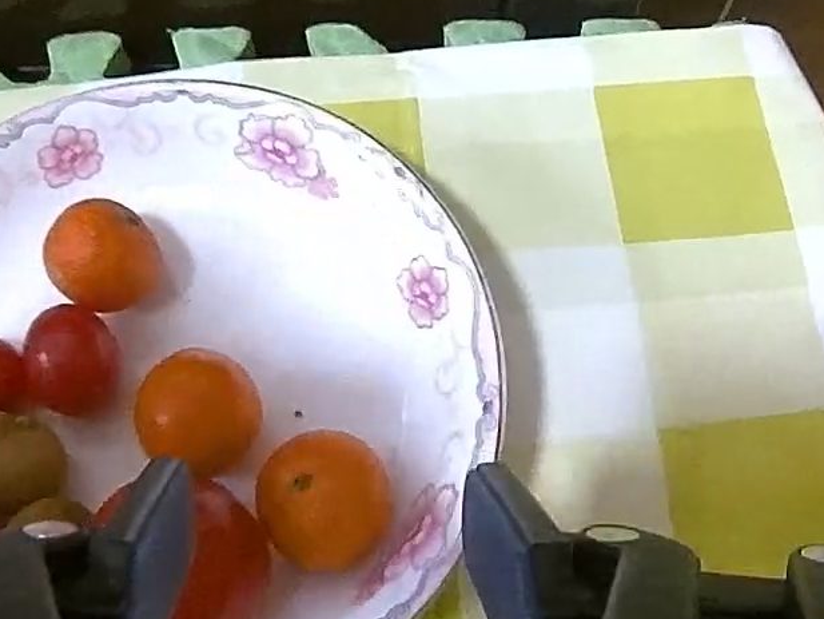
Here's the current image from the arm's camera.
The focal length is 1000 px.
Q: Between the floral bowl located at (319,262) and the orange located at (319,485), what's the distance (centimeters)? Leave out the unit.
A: 7
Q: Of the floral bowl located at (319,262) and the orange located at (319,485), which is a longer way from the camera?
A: floral bowl
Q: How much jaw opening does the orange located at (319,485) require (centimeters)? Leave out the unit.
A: 3
